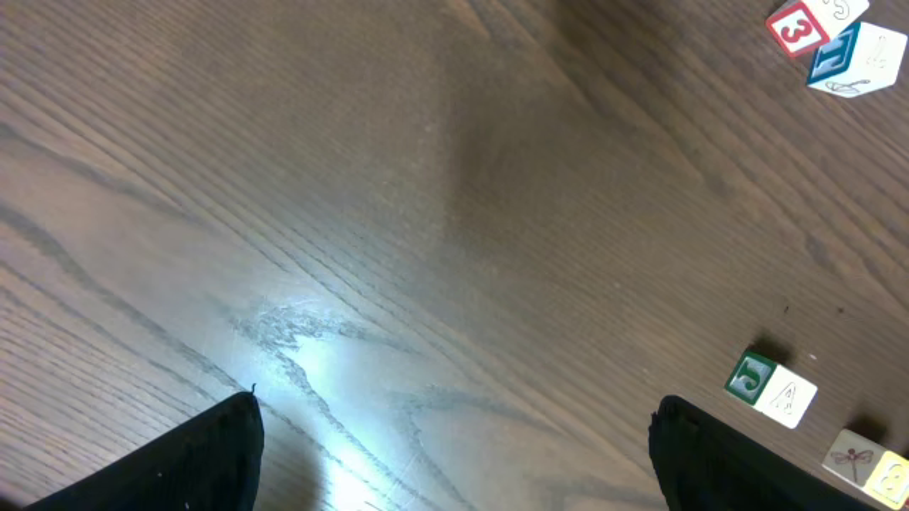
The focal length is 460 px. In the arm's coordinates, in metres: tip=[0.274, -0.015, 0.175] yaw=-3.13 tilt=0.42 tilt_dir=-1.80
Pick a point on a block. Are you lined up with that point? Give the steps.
Block: pixel (857, 63)
Where the gripper would land: (424, 295)
Gap right in the picture: about 0.242 m
Gap up in the picture: about 0.136 m
Picture right, in the arm's axes = (cos(yaw), sin(yaw)) = (cos(-3.13), sin(-3.13)) = (-1.000, -0.012)
Picture up, in the arm's axes = (-sin(yaw), cos(yaw)) = (0.012, -1.000)
Move = gap right * picture right + gap up * picture up = 0.242 * (-1.000, -0.012) + 0.136 * (0.012, -1.000) = (-0.240, -0.139) m
New position = tip + move = (0.274, -0.015) + (-0.240, -0.139) = (0.034, -0.154) m
Distance to move = sqrt((-0.240)^2 + (-0.139)^2) = 0.277 m
Lined up (within 0.02 m)? 0.277 >= 0.02, so no
